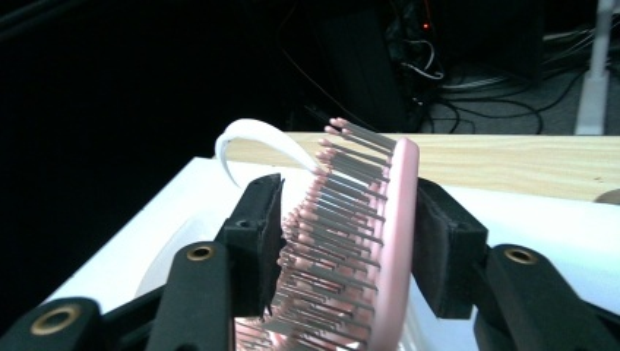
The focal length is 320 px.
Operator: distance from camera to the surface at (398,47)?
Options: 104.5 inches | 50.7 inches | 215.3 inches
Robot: 50.7 inches
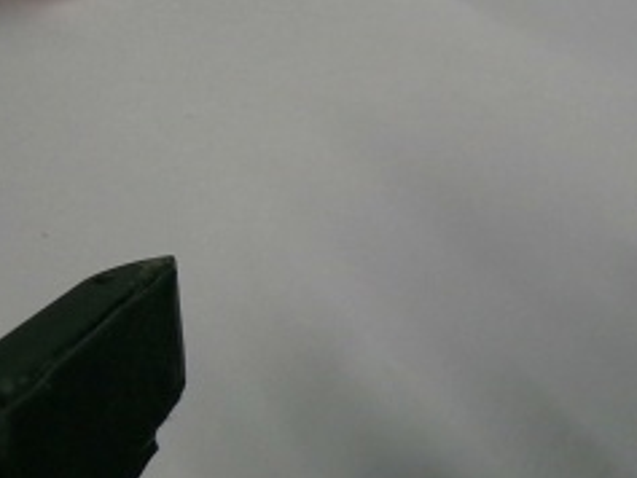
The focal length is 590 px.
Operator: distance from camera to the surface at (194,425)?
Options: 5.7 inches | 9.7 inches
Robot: 5.7 inches
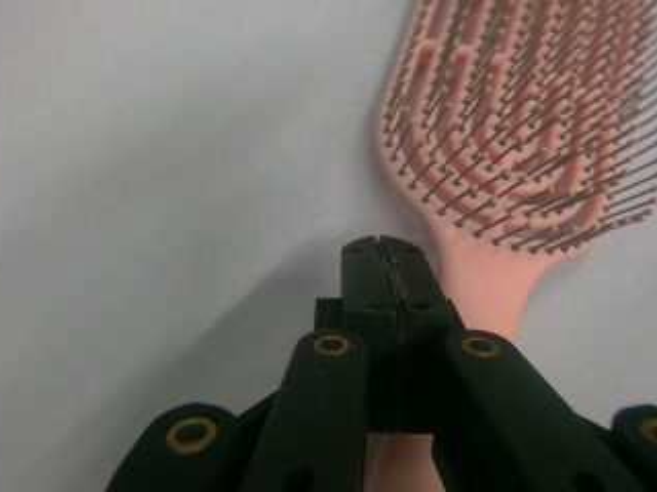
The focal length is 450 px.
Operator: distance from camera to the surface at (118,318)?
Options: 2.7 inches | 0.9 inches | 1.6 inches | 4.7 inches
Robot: 4.7 inches
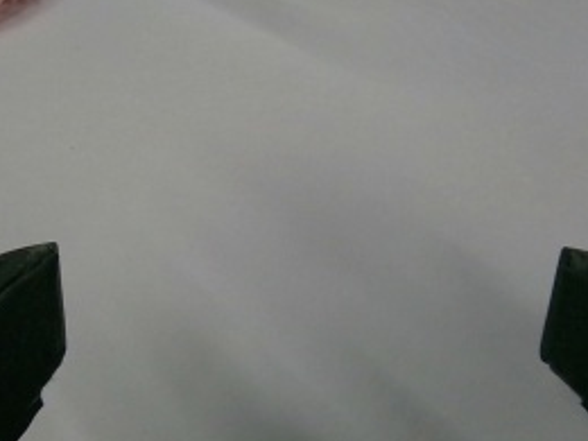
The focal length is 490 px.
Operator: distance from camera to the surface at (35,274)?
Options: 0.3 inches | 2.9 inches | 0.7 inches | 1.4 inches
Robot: 2.9 inches
